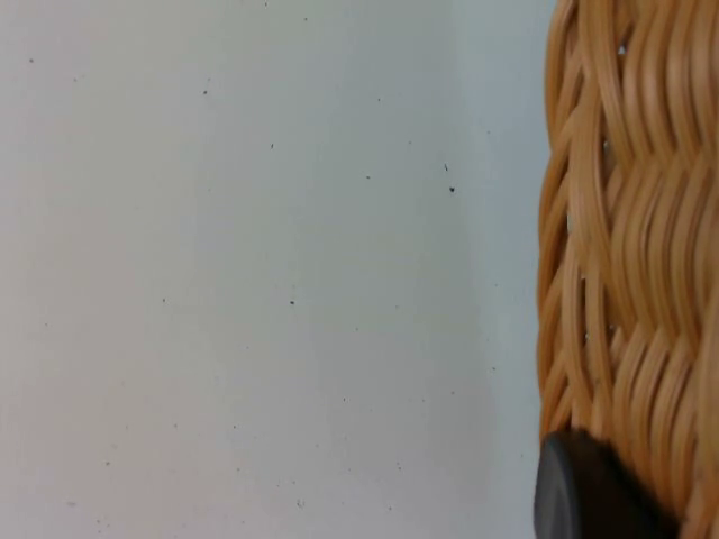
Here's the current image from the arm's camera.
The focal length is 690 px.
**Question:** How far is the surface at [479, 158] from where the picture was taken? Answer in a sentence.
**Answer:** That's 326 millimeters.

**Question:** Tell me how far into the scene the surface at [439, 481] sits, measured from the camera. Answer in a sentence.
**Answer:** The camera is 307 millimeters from the surface at [439, 481].

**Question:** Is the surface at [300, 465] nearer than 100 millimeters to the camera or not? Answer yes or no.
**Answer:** No.

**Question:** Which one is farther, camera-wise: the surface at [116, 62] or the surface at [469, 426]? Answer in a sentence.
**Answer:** The more distant is the surface at [469, 426].

